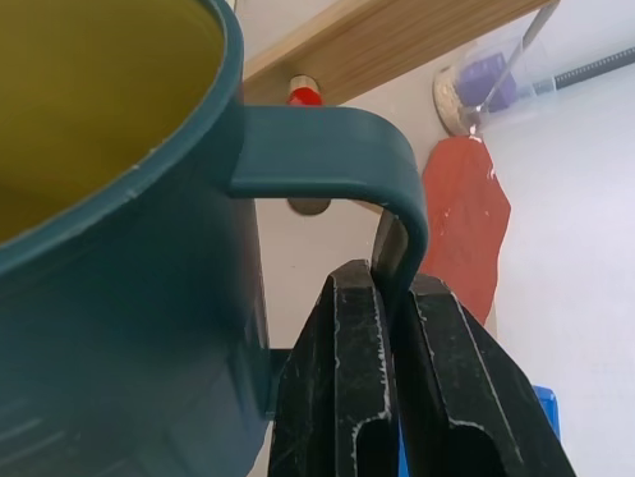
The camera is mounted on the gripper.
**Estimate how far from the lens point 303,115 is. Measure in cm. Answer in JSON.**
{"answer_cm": 7.4}

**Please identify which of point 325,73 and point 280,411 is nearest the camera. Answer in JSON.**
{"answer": "point 280,411"}

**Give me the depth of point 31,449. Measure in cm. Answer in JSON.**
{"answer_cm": 6.4}

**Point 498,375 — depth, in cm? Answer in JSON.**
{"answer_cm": 6.3}

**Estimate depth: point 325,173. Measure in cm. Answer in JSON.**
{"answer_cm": 6.6}

